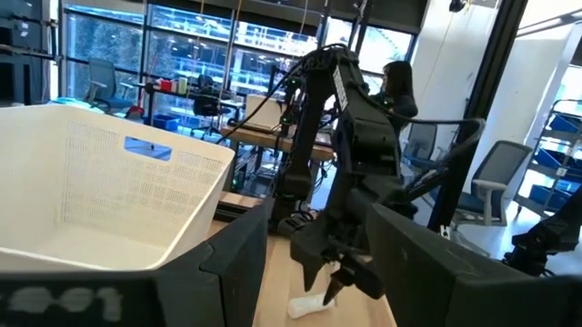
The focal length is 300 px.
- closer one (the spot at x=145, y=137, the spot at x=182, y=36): The spot at x=145, y=137.
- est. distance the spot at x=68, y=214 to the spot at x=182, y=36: 445 centimeters.
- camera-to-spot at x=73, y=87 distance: 436 centimeters.
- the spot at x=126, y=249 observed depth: 52 centimeters.
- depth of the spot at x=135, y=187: 53 centimeters.
